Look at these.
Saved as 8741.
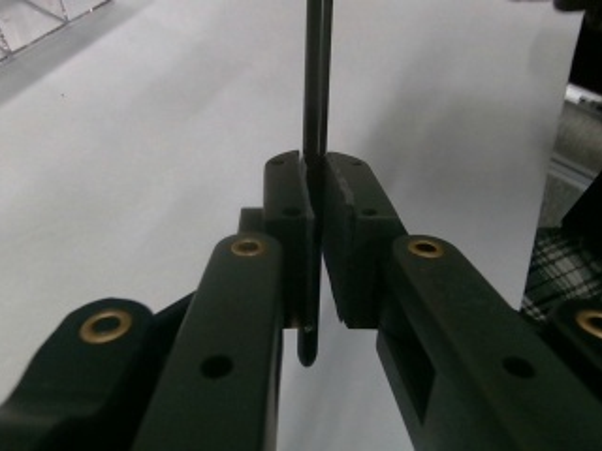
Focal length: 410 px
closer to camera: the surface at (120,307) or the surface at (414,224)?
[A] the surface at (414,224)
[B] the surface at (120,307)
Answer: [B]
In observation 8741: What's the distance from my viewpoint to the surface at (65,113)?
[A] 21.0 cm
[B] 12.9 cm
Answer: [A]
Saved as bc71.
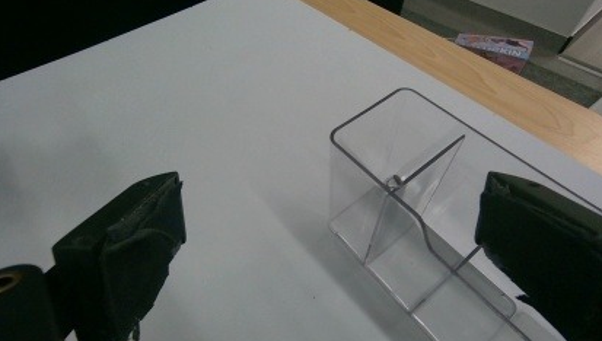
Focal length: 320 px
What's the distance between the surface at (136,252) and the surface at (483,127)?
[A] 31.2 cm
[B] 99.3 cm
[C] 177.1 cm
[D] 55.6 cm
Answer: [A]
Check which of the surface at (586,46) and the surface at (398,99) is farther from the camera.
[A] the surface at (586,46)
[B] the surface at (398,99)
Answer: [A]
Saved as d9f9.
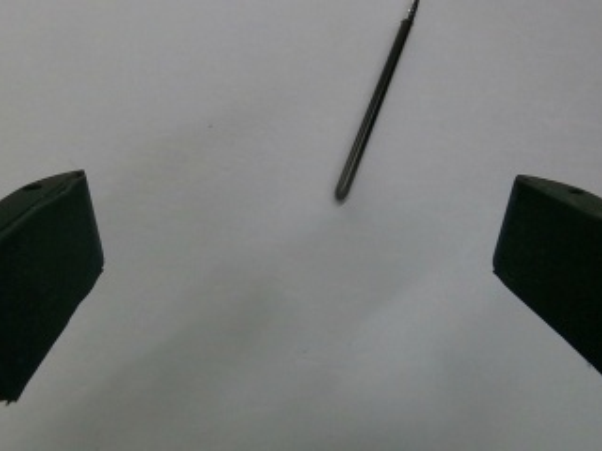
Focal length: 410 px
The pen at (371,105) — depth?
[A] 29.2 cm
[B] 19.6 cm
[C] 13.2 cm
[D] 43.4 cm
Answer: [B]
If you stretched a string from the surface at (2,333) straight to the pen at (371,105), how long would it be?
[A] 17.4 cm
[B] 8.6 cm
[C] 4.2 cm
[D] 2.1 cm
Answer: [A]
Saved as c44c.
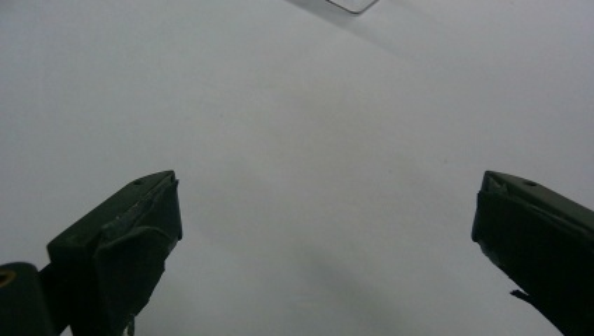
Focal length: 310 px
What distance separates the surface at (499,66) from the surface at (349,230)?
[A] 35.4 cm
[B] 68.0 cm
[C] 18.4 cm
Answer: [C]
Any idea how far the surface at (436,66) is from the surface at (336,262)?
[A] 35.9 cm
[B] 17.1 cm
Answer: [B]
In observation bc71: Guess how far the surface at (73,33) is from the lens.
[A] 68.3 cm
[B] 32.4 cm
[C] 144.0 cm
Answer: [A]
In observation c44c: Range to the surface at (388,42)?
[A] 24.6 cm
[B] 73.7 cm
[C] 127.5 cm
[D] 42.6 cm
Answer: [A]
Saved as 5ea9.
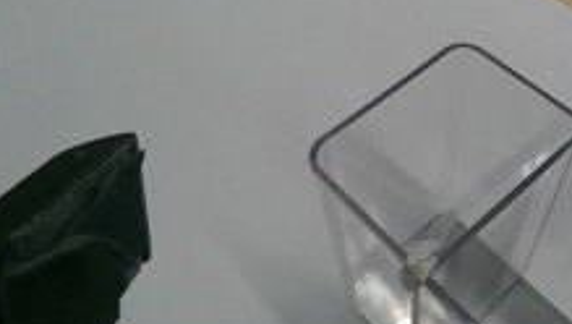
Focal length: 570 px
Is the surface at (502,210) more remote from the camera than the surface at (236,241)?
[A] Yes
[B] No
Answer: [B]
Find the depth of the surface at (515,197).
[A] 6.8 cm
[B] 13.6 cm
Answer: [B]
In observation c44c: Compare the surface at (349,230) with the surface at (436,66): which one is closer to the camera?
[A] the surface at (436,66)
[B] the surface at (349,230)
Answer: [B]
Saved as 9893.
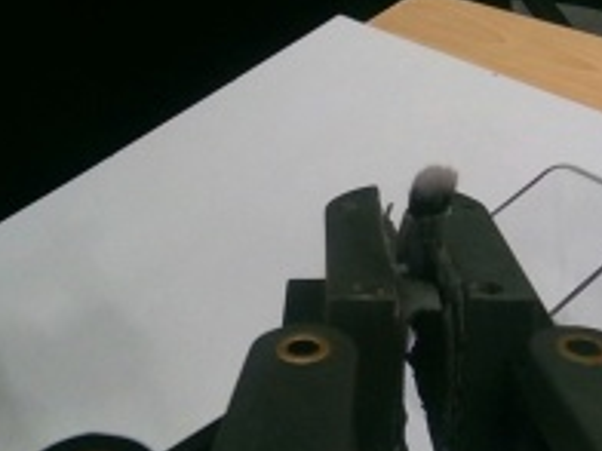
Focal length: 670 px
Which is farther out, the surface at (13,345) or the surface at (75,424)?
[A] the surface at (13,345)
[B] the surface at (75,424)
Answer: [A]
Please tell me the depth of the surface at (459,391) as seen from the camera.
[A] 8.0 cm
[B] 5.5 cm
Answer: [A]
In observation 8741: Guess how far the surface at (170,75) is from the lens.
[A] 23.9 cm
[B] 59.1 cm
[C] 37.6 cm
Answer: [A]
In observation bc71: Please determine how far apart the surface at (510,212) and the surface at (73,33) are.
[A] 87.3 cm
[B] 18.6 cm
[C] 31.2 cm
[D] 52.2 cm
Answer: [A]
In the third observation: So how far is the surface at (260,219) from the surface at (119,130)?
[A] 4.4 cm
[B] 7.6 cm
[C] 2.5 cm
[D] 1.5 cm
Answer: [B]
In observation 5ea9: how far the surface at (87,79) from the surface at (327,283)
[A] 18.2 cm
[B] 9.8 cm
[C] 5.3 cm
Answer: [A]
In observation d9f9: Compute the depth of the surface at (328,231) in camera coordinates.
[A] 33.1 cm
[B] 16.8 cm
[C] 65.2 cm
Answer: [B]
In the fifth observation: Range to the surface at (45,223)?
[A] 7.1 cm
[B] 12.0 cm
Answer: [A]
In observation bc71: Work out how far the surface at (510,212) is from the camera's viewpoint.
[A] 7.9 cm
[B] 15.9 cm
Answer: [A]
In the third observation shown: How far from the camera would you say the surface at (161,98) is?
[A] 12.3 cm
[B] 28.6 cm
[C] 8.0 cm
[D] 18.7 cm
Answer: [D]
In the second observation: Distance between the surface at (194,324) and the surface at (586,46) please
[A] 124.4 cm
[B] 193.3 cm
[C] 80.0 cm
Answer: [B]
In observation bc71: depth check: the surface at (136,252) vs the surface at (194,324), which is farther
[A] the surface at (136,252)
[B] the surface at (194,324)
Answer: [B]
